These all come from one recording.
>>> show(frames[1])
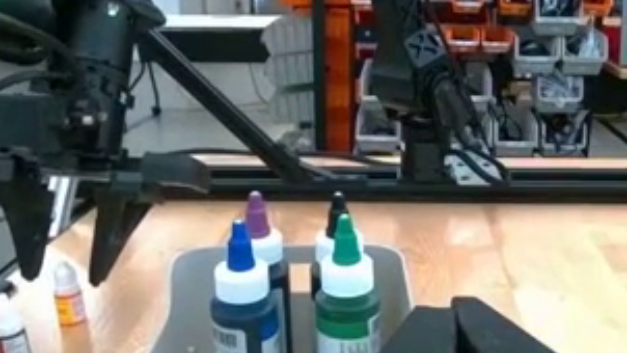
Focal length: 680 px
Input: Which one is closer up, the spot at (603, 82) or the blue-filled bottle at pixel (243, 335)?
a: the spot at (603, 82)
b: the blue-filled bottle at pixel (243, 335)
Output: b: the blue-filled bottle at pixel (243, 335)
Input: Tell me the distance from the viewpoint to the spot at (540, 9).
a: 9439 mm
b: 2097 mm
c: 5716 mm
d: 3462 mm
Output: b: 2097 mm
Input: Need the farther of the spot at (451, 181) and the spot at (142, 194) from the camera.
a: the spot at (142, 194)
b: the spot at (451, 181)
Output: b: the spot at (451, 181)
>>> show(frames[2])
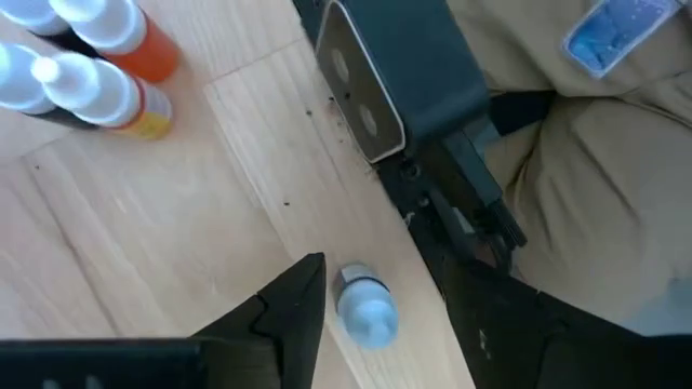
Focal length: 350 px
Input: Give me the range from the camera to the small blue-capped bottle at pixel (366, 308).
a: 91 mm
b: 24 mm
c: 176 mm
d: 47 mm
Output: a: 91 mm
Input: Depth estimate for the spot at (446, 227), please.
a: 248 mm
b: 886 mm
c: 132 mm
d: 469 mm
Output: c: 132 mm
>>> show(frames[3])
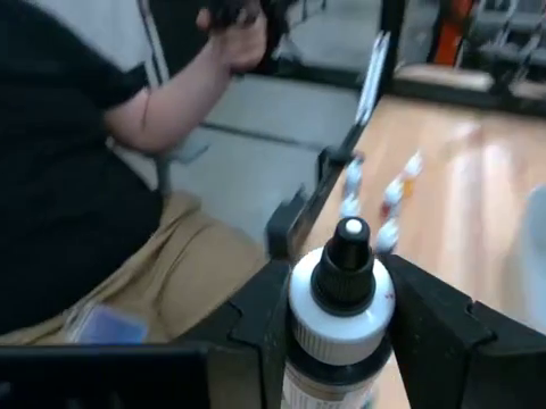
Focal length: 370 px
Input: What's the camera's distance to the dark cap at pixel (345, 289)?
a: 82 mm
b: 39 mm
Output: a: 82 mm
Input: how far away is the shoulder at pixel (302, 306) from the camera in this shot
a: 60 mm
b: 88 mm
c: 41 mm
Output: b: 88 mm
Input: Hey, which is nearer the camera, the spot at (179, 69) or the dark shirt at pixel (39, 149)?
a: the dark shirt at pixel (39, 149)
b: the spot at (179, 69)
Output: a: the dark shirt at pixel (39, 149)
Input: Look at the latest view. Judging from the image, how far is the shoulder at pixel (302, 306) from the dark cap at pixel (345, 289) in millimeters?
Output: 12 mm
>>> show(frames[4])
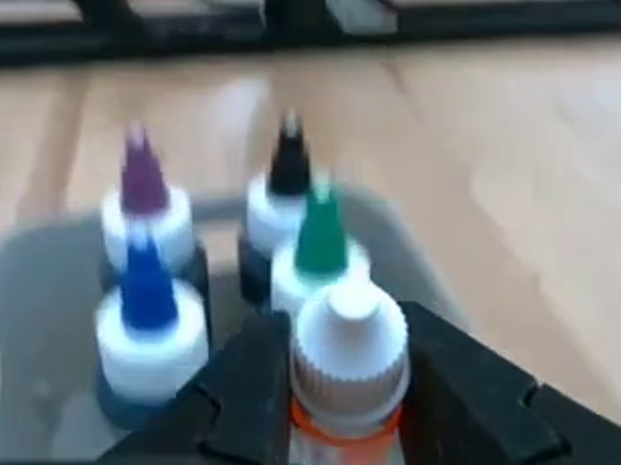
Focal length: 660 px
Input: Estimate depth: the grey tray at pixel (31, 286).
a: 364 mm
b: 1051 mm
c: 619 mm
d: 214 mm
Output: d: 214 mm
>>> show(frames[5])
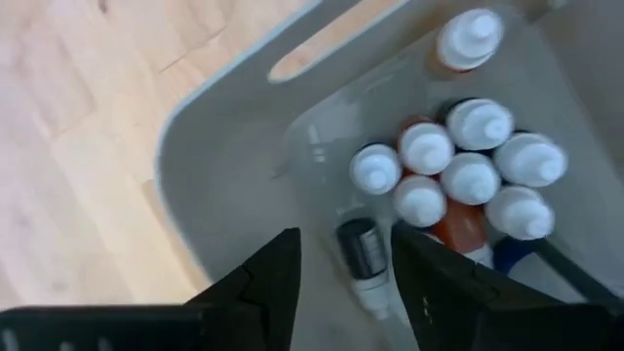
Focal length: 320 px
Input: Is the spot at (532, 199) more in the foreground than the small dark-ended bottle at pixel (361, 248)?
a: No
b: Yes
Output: b: Yes
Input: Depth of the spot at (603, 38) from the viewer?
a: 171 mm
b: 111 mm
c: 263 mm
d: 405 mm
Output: b: 111 mm
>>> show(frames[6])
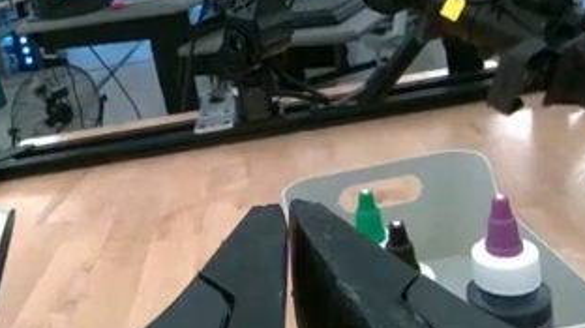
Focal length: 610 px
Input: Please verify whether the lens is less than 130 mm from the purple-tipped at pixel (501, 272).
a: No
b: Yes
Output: a: No
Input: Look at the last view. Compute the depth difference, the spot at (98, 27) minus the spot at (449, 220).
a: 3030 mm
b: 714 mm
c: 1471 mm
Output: b: 714 mm
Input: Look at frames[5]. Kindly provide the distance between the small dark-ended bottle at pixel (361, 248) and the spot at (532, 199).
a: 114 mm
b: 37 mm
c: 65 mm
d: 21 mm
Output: c: 65 mm
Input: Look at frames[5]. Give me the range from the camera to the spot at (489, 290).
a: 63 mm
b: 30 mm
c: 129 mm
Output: a: 63 mm
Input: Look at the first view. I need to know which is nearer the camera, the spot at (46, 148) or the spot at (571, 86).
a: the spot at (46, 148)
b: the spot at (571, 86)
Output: a: the spot at (46, 148)
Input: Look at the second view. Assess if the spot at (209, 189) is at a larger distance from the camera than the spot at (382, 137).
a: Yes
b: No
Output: a: Yes
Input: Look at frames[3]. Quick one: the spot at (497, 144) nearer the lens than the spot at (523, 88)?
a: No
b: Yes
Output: b: Yes
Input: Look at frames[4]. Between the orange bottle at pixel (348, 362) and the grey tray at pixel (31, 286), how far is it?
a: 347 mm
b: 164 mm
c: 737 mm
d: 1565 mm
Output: b: 164 mm
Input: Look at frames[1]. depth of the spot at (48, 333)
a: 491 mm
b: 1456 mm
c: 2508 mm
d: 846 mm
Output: a: 491 mm
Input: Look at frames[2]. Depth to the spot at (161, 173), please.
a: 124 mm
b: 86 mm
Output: a: 124 mm
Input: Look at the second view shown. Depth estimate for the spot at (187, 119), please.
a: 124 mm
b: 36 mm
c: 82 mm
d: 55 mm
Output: a: 124 mm
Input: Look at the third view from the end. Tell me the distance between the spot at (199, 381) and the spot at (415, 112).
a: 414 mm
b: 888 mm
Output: a: 414 mm
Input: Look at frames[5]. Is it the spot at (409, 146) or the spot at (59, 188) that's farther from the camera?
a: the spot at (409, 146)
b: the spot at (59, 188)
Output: b: the spot at (59, 188)
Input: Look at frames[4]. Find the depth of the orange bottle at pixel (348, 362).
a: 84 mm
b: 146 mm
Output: a: 84 mm
